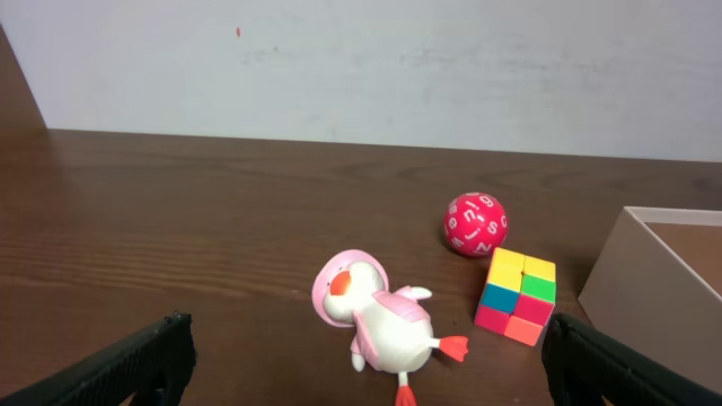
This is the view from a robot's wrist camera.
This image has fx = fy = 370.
If the picture were mirrored horizontally, on which side of the duck located at <395, 343> would the colour cube located at <517, 300> show up, right or left?

Left.

Relative to the colour cube located at <517, 300>, is a rightward gripper move in the camera view a move toward or away from it?

Toward.

